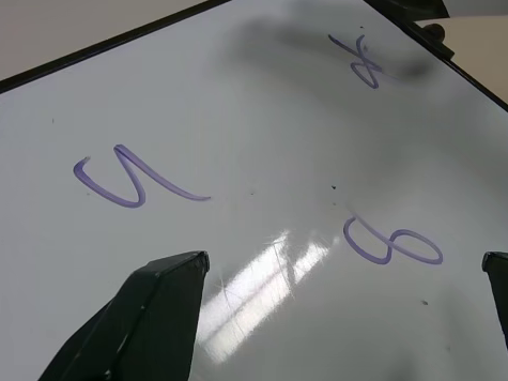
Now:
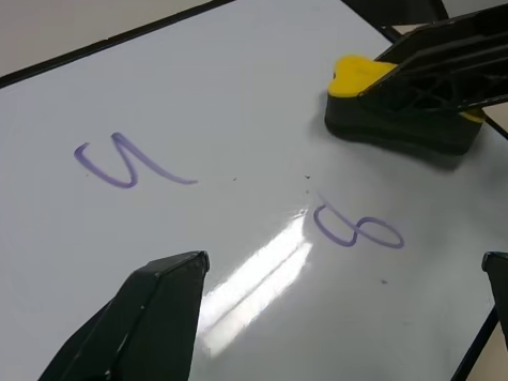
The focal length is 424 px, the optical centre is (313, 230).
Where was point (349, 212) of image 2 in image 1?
[382, 226]
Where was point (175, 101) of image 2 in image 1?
[184, 107]
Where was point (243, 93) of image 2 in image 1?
[258, 97]
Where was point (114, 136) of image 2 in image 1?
[118, 148]
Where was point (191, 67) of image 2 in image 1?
[200, 70]
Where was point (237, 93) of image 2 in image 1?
[252, 97]
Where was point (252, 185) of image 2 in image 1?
[273, 200]
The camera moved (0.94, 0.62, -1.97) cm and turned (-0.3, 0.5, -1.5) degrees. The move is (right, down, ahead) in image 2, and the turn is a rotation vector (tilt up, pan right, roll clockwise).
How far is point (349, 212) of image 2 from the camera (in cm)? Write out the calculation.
In image 1: (382, 226)
Lens distortion: small
Without the rotation = (382, 226) rotated by (0.3, -0.5, 1.5) degrees = (378, 226)
Disparity in x = 378 - 349 = 29 px
Pixels from centre = 378 - 313 = 65 px
Depth = (focal length · move right - pixels from centre · move ahead) / disparity = (424 · 0.94 - 65 · (-1.97)) / 29 = (398.56 - (-128.05)) / 29 = 526.61 / 29 = 18.2 cm
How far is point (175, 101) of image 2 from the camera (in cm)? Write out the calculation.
In image 1: (184, 107)
Lens distortion: small
Without the rotation = (184, 107) rotated by (0.3, -0.5, 1.5) degrees = (183, 101)
Disparity in x = 183 - 175 = 8 px, too small to triangulate
Depth ≈ 17.8 cm
